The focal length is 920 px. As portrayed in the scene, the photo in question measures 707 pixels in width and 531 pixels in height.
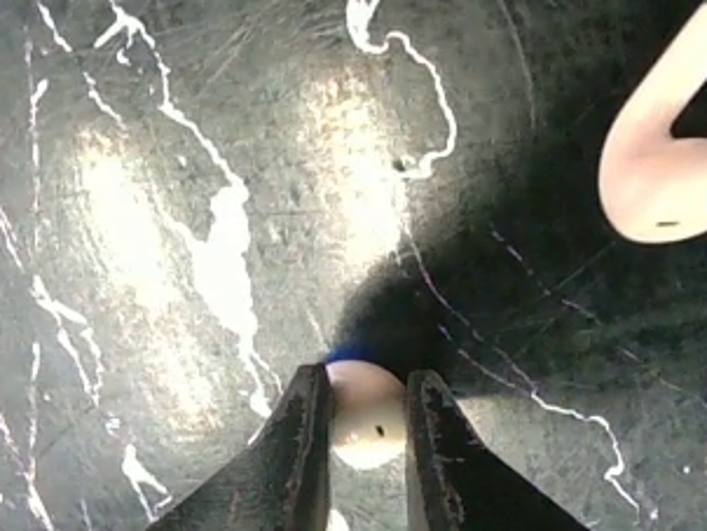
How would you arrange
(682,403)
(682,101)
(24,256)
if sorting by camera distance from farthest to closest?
(24,256) > (682,403) > (682,101)

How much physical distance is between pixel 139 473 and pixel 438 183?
90mm

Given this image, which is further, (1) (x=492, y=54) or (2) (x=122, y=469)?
(2) (x=122, y=469)

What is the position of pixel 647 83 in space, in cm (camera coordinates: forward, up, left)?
(12.0, 2.4, -3.9)

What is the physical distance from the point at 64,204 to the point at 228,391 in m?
0.044

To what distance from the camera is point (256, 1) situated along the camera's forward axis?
13.6 centimetres

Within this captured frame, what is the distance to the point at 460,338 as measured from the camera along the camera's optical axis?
14.8 centimetres

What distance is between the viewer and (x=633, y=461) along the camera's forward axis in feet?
0.481

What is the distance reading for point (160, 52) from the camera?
0.145 meters

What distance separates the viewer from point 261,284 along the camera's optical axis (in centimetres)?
15.7

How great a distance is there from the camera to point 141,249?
162 mm

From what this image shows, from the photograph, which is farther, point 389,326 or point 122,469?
point 122,469

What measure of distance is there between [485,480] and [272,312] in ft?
0.232

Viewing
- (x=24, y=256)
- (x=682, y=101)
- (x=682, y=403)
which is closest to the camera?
(x=682, y=101)

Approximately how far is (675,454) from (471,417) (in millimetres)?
33

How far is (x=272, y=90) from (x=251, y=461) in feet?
0.205

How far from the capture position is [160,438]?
17.9 cm

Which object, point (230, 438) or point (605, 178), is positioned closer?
point (605, 178)

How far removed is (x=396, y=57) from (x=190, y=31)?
3.3 centimetres

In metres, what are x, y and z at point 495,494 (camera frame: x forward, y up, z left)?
(0.091, -0.023, -0.014)

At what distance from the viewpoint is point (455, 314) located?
0.481ft

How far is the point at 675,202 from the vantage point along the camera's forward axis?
11.7 centimetres

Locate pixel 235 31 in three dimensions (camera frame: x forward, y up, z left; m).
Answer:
(0.140, 0.035, 0.018)
